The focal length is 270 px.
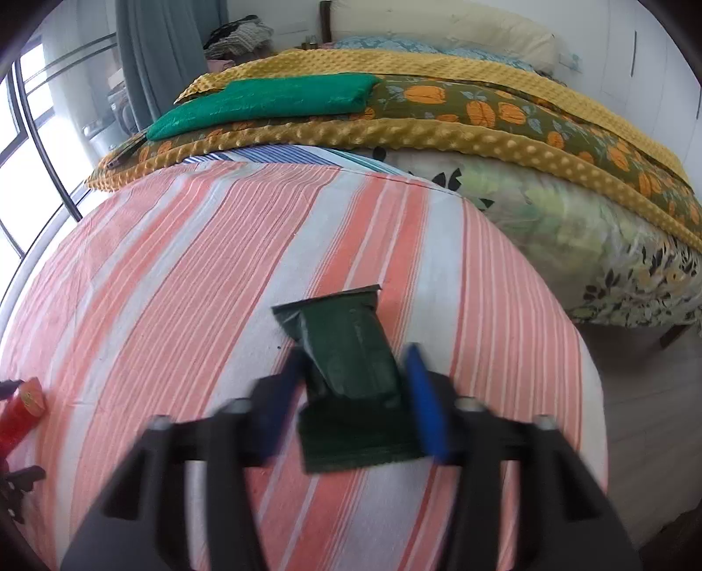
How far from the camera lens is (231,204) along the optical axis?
0.667ft

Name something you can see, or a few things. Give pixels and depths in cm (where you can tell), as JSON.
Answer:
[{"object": "floor", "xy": [649, 417]}, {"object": "dark green wrapper", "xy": [351, 352], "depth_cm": 11.2}, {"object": "leaf-print cover", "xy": [570, 229], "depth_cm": 26.2}]

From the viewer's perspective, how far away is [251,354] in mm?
129

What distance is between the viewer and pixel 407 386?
0.106 meters

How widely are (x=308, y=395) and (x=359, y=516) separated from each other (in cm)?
5.9

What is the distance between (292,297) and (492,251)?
130 mm

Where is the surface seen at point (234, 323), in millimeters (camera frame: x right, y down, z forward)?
(-64, 18, 140)

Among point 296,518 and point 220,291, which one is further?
point 220,291

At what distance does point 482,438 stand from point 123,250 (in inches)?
11.69

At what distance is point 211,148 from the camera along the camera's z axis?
288 mm

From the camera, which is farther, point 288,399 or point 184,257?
point 184,257

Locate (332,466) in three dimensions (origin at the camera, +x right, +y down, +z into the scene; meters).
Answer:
(-0.007, 0.073, 0.095)

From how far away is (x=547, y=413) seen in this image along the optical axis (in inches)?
3.87

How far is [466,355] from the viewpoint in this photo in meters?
0.122

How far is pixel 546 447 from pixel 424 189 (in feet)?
0.637

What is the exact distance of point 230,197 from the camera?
208 mm

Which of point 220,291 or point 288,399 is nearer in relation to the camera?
point 288,399

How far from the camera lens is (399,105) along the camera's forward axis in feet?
0.827
